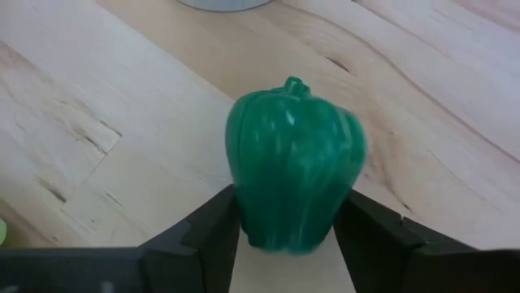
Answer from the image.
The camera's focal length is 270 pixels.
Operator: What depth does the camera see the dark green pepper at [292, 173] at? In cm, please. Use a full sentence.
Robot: The dark green pepper at [292, 173] has a depth from the camera of 7.3 centimetres.
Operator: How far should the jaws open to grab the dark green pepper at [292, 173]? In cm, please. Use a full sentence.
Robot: The width across the dark green pepper at [292, 173] works out to 4.2 centimetres.
